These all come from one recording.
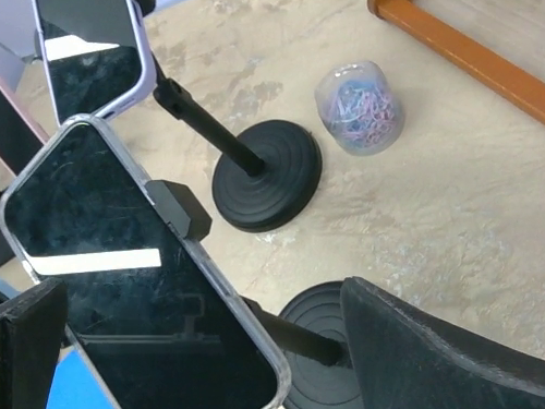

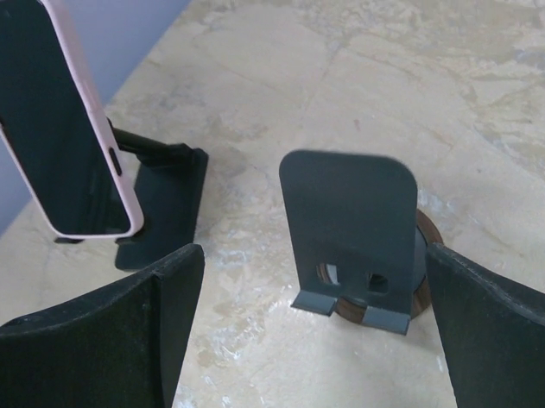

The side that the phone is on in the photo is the left.
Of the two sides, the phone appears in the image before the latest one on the left.
